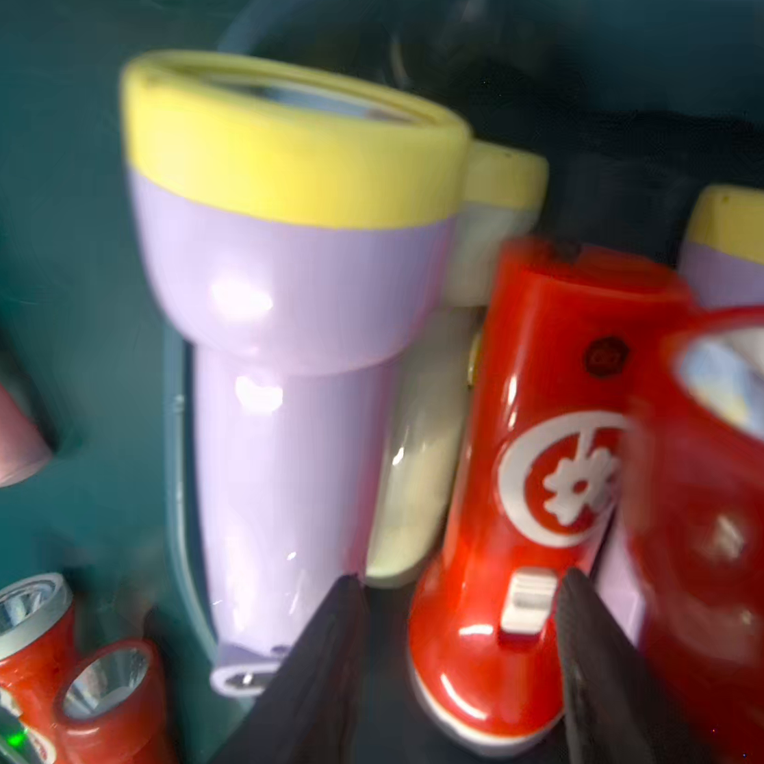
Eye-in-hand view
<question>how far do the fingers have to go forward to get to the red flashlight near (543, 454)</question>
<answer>roughly 0.008m</answer>
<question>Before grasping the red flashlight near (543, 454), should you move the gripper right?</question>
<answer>yes</answer>
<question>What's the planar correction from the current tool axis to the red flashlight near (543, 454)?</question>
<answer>right: 0.014m, then up: 0.033m</answer>
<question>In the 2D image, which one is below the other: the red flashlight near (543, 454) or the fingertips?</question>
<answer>the fingertips</answer>
